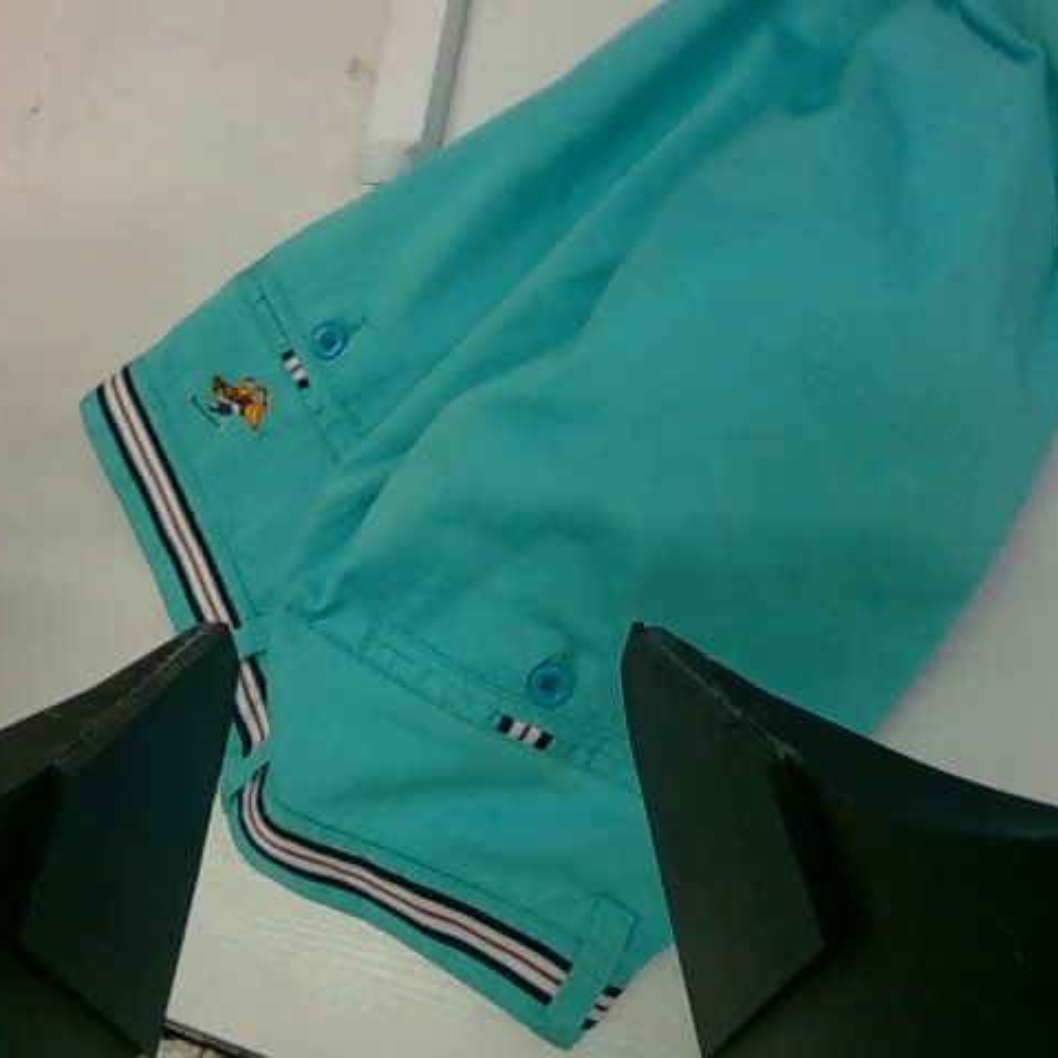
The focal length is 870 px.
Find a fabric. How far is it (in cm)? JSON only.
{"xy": [704, 353], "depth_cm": 28.2}
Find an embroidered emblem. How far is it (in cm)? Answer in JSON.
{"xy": [247, 397], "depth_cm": 38.2}
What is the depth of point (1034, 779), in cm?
28.4
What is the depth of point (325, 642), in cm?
31.4
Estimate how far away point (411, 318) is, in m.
0.367
